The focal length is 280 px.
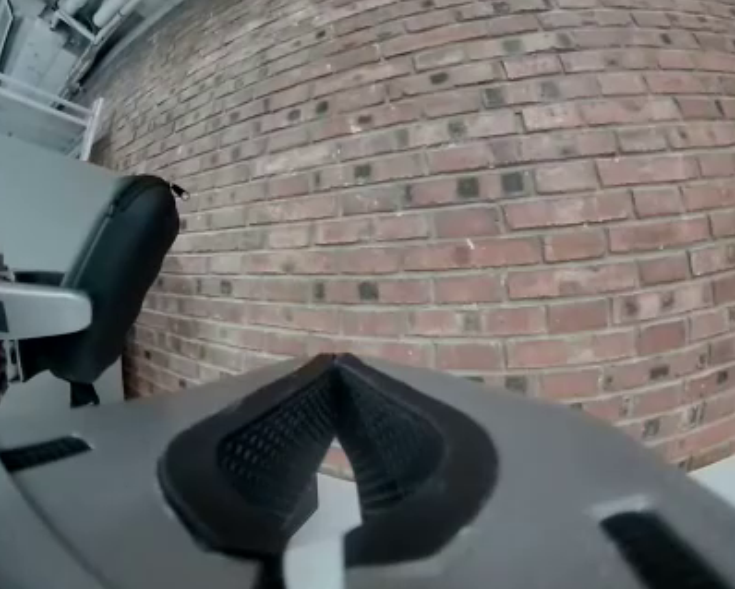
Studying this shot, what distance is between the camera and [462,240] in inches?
18.93

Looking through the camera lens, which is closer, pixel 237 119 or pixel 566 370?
pixel 566 370

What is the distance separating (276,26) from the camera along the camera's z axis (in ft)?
1.81

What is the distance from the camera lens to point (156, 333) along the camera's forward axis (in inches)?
29.67

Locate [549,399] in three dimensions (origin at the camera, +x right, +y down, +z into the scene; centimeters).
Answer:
(31.6, 19.6, 46.2)

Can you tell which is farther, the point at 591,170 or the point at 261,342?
the point at 261,342

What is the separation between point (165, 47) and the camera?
72.7 cm

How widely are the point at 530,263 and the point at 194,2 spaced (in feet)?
5.39

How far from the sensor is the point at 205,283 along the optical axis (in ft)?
2.19

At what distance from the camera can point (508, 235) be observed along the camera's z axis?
45.7cm

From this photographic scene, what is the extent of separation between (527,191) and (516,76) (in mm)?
236

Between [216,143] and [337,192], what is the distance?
16.91 inches

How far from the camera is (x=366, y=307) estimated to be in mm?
544

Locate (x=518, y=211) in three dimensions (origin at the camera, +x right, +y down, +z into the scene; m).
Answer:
(0.265, -0.132, 0.447)

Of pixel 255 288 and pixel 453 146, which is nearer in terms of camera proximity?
pixel 453 146

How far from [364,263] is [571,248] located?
371 mm

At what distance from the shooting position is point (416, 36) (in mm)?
451

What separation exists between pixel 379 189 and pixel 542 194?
298 mm

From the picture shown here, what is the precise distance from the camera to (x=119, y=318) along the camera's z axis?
156mm

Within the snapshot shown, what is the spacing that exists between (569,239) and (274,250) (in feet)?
1.91

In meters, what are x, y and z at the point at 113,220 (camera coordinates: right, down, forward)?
(-0.160, -0.037, 0.131)
